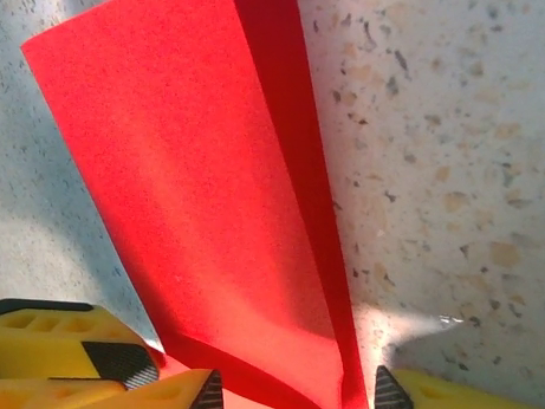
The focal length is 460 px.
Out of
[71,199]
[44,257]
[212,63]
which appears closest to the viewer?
[212,63]

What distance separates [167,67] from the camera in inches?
4.02

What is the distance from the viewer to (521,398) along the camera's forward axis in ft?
0.23

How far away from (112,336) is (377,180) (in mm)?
115

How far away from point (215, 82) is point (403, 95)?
4.1cm

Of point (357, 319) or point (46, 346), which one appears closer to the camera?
point (357, 319)

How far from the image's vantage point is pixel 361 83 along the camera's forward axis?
7.4 centimetres

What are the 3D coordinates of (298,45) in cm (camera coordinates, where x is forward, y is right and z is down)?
(8.1, 0.5, -2.8)

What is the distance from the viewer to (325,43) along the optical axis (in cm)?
7.7

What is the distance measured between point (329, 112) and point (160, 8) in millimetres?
44

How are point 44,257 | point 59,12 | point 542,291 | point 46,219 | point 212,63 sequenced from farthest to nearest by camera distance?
1. point 44,257
2. point 46,219
3. point 59,12
4. point 212,63
5. point 542,291

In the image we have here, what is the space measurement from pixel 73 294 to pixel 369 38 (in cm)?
25.0

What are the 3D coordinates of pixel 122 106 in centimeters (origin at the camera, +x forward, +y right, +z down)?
(12.0, -3.8, -2.5)

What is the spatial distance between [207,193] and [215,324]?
4.4cm

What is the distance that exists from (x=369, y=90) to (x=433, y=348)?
0.05 metres

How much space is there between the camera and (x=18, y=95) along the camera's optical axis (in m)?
0.21

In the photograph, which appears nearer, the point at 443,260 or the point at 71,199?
the point at 443,260

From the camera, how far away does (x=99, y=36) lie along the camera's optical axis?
11.3 cm

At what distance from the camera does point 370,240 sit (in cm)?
8.4

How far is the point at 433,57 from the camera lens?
64mm

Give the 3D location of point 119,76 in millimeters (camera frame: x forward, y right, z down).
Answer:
(115, -37, -31)

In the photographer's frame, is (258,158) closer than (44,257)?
Yes

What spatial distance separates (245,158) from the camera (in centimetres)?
9.7
